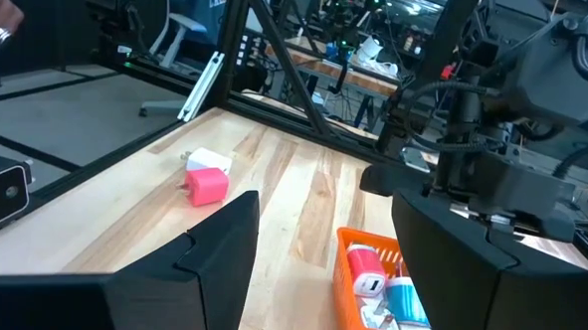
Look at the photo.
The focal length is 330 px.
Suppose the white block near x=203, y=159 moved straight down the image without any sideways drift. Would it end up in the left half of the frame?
yes
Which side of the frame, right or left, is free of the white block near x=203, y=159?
right
